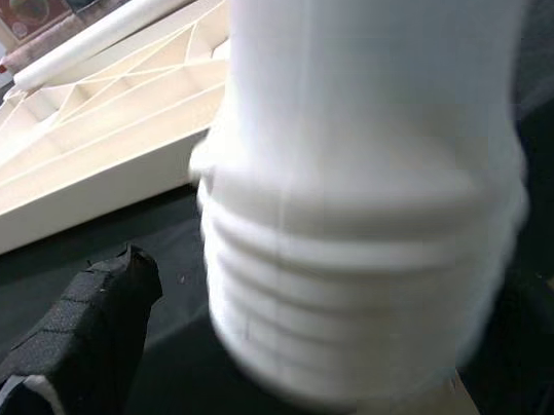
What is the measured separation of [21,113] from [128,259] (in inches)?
20.74

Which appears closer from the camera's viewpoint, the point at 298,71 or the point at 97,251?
the point at 298,71

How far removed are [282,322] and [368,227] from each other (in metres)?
0.02

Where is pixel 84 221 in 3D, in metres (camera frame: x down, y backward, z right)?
(0.010, -0.299, -0.140)

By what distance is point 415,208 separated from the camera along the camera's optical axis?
64 millimetres

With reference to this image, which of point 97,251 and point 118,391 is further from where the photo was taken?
point 97,251

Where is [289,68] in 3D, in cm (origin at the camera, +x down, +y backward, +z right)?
(-2.1, -6.4, 0.2)

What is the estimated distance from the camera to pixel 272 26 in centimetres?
6.5

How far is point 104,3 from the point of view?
1029 millimetres

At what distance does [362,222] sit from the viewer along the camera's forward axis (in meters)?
0.06

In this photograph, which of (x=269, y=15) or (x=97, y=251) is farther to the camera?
(x=97, y=251)

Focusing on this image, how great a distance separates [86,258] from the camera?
0.893 feet

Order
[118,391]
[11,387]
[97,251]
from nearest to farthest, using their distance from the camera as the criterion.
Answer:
[11,387]
[118,391]
[97,251]

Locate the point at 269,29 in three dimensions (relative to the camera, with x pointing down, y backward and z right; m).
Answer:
(-0.028, -0.065, -0.001)

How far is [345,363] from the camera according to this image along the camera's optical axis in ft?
0.22

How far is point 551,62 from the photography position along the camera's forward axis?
0.22 metres

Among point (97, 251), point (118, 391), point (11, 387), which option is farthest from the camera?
point (97, 251)

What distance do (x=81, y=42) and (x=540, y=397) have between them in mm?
569

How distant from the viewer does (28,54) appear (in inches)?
40.27

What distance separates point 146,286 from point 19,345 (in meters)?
0.03

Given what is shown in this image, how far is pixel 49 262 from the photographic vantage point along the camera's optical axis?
29.0 centimetres

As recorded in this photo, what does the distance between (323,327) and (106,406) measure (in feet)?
0.14

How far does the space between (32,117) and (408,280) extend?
56.1cm
